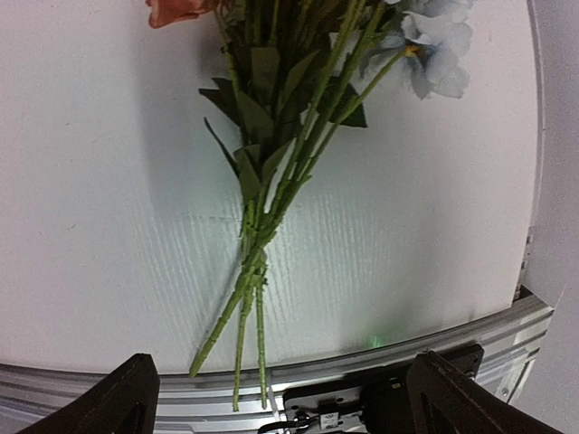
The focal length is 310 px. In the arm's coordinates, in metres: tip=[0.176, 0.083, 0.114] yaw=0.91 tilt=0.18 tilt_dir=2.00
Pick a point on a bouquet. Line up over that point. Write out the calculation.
Bouquet: pixel (306, 59)
Where the gripper would land: (270, 241)
Error right in the picture ≈ 0.014 m
Error up in the picture ≈ 0.107 m
Picture right, in the arm's axes = (cos(yaw), sin(yaw)) = (cos(0.91), sin(0.91)) = (0.614, 0.790)
Picture up, in the arm's axes = (-sin(yaw), cos(yaw)) = (-0.790, 0.614)
Move = error right × picture right + error up × picture up = 0.014 × (0.614, 0.790) + 0.107 × (-0.790, 0.614) = (-0.076, 0.077) m
Target = tip + move = (0.176, 0.083) + (-0.076, 0.077) = (0.100, 0.160) m
Distance to move = √((-0.076)² + 0.077²) = 0.108 m
Lined up before the move (within 0.02 m)? 0.108 ≥ 0.02, so no
